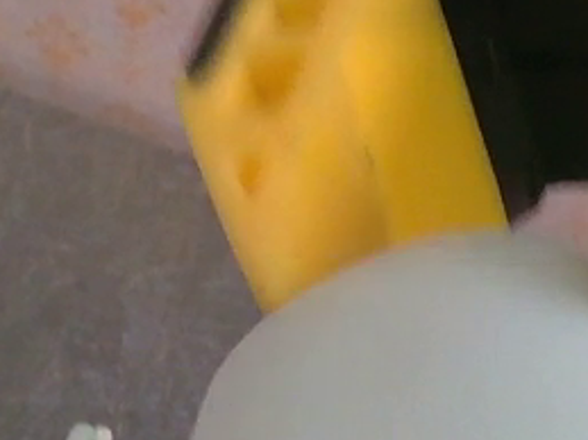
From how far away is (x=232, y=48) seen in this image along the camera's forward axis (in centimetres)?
12.0

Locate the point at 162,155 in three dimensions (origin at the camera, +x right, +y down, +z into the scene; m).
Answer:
(-0.109, -0.054, 0.794)

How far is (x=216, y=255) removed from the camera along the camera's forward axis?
0.693 meters

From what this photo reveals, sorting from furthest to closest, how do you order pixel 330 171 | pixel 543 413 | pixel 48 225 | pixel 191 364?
pixel 48 225 > pixel 191 364 > pixel 330 171 > pixel 543 413

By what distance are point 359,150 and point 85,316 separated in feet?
1.731

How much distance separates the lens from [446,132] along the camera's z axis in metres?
0.131

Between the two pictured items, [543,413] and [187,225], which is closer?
[543,413]

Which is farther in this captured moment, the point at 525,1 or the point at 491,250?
the point at 525,1

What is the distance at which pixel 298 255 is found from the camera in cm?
10.1

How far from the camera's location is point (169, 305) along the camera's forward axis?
637 mm

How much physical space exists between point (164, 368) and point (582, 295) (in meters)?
0.528

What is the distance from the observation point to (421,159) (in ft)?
0.407

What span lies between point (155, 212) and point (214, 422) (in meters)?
0.654

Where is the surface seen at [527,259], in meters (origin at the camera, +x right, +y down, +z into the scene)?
(0.022, 0.004, 0.083)

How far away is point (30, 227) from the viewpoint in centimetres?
68.3

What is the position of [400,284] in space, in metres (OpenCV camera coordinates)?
(0.010, 0.006, 0.082)

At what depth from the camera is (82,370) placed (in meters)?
0.574

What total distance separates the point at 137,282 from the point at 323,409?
590 millimetres

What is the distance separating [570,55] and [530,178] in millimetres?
23

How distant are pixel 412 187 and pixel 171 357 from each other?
494mm

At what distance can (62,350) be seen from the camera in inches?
23.02

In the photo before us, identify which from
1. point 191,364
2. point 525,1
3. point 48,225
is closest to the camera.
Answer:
point 525,1

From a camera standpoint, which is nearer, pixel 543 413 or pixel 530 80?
pixel 543 413
